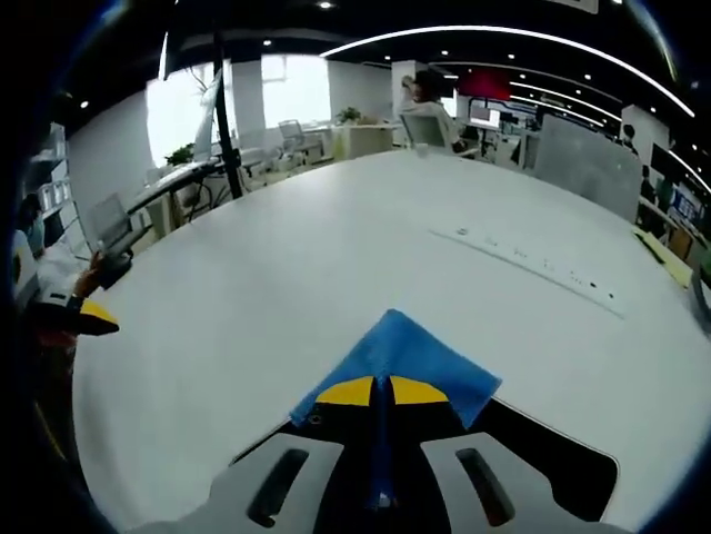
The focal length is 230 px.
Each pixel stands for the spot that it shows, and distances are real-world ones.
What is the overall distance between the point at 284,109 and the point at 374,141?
213.4 centimetres

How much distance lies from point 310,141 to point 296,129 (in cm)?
40.7

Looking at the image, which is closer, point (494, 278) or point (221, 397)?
point (221, 397)

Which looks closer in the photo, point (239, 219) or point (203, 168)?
point (239, 219)

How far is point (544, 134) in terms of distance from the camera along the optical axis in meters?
0.53

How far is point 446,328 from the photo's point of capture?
0.18m

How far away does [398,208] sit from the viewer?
362 millimetres

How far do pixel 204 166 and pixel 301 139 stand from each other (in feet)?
11.85

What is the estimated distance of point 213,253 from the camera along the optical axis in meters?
0.29

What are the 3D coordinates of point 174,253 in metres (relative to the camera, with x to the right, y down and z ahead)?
(-0.334, -0.033, 0.306)

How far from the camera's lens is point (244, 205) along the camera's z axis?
440mm

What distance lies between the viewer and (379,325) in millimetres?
138

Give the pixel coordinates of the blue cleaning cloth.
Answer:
[406,354]

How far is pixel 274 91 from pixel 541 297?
16.975 ft

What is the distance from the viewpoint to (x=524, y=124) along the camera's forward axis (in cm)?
417.1

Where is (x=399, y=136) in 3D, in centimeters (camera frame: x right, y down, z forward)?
(60.1, -254.4, 385.1)

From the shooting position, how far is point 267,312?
7.85 inches
